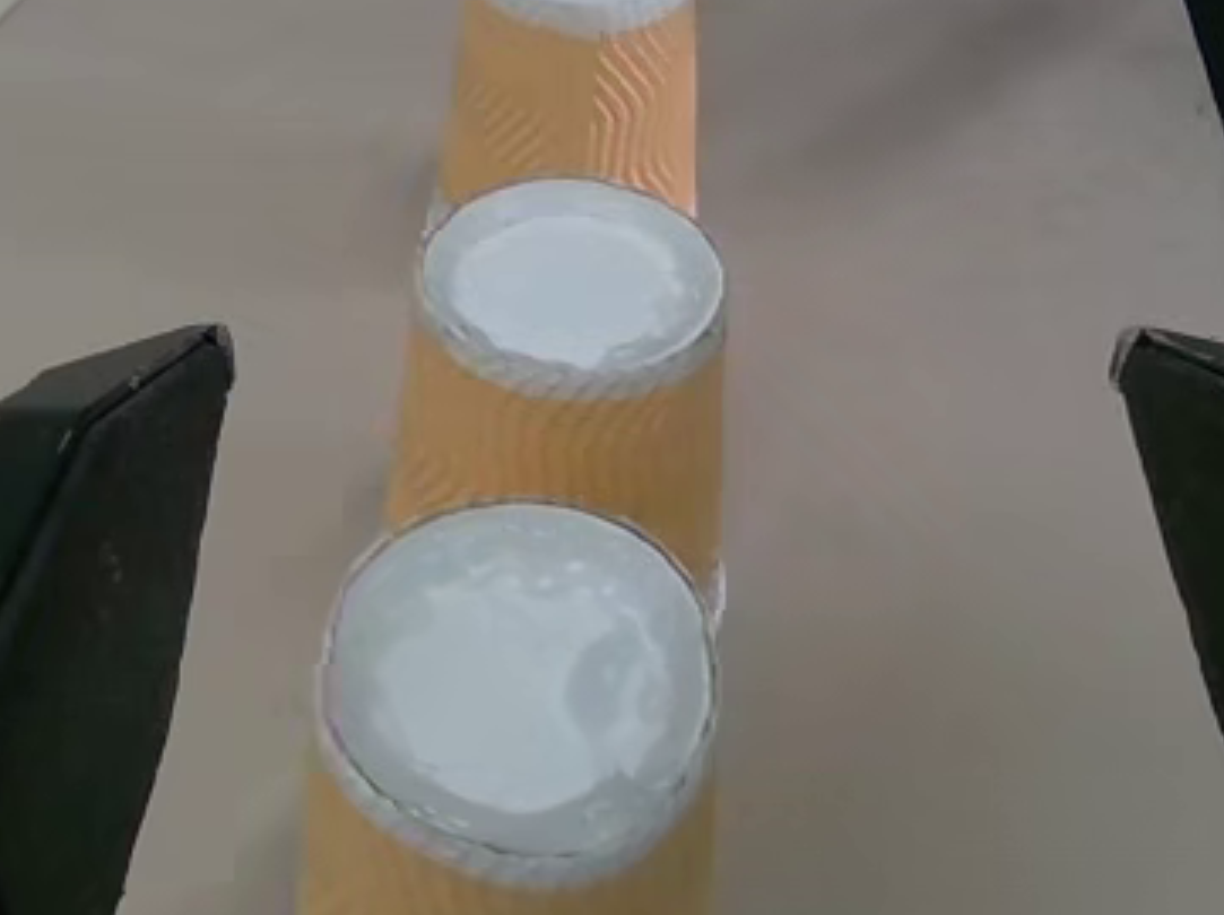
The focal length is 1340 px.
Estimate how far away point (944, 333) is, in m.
0.338
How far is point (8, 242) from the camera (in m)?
0.354
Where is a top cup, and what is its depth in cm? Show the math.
Position in the image: (578, 22)
Edges: (459, 61), (696, 61)
Size in the image = 696 - 459 = 237 px
Real size: about 5.6 cm
Distance from the camera = focal length * real size / size in the image = 1340 * 5.6 / 237 = 31.7 cm
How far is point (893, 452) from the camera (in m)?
0.307
